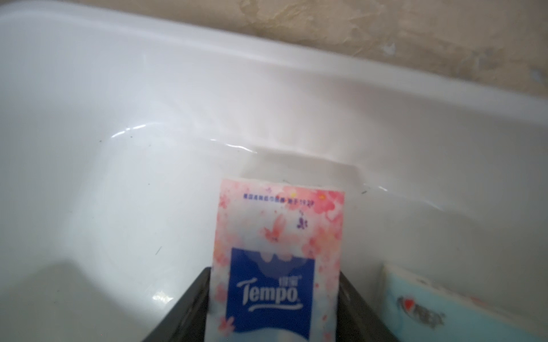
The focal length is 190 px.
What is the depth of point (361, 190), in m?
0.102
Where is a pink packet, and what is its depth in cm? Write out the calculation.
Position in the image: (278, 234)
Edges: (213, 260), (339, 268)
Apparent size = √((339 − 213)² + (268 − 260)²) = 126 px
Physical size ≈ 4.4 cm
Depth = focal length × physical size / apparent size = 190 × 4.4 / 126 = 6.6 cm
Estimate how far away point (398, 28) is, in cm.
11.8
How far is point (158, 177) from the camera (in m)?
0.110
